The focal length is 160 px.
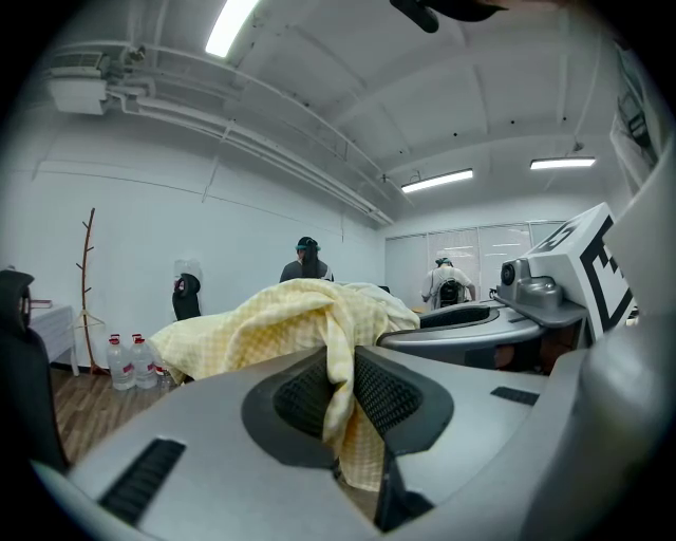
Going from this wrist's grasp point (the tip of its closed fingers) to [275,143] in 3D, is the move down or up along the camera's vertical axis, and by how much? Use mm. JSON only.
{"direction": "up", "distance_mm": 1546}

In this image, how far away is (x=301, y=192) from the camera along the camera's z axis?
2514 mm

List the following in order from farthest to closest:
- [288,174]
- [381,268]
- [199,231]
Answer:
1. [381,268]
2. [288,174]
3. [199,231]

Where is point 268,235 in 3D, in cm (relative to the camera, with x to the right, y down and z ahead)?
(-98.9, -49.1, 210.6)

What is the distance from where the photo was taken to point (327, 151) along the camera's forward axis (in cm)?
255.4

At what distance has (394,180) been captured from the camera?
3289 mm

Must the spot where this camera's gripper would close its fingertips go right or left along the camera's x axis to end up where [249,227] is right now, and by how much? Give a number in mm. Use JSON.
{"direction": "left", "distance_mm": 1185}

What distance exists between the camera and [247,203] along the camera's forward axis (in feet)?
6.129

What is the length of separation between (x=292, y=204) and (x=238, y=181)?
87.4 centimetres

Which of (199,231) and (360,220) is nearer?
(199,231)

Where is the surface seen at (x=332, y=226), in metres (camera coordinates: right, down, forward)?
(-0.136, -0.839, 3.013)

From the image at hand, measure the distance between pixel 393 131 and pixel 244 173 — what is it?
251.0 centimetres

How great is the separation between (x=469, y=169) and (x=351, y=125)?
201.6cm

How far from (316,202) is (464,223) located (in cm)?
302.4

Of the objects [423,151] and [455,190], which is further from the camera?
[455,190]

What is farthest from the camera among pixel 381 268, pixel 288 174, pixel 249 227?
pixel 381 268

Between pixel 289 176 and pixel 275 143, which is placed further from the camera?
pixel 289 176

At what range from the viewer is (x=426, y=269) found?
127.91 inches

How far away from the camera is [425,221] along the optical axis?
10.902ft

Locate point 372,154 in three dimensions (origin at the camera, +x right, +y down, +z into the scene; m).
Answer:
(0.671, -2.342, 2.790)

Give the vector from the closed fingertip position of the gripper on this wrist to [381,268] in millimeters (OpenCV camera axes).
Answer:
(1170, -82, 4204)

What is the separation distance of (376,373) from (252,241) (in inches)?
88.41

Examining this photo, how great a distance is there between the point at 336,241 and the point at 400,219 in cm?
186.8

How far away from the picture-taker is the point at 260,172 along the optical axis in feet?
6.460

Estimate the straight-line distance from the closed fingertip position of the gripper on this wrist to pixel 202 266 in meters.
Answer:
2.073

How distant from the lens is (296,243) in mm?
2433

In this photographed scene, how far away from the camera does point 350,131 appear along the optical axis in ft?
7.465
